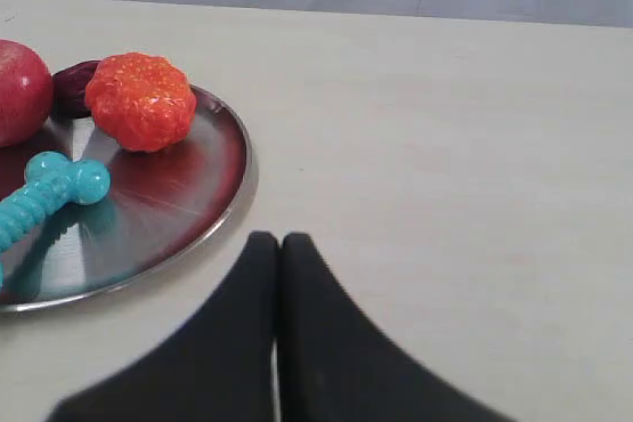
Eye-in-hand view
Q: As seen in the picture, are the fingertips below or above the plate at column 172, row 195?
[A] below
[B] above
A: A
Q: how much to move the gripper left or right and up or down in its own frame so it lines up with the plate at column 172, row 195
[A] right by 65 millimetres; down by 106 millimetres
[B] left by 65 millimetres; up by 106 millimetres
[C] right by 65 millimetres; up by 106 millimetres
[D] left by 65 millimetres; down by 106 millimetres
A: D
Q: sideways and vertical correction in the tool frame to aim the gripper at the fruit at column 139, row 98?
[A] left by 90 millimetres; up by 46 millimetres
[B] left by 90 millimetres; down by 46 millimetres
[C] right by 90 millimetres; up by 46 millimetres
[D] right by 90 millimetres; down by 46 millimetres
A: B
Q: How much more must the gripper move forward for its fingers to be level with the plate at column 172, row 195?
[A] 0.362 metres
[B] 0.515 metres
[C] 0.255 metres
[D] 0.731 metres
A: C
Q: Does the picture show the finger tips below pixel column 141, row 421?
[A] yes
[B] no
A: B
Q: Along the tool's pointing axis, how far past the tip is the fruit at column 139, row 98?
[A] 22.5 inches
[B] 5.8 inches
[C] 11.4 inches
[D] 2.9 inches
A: C
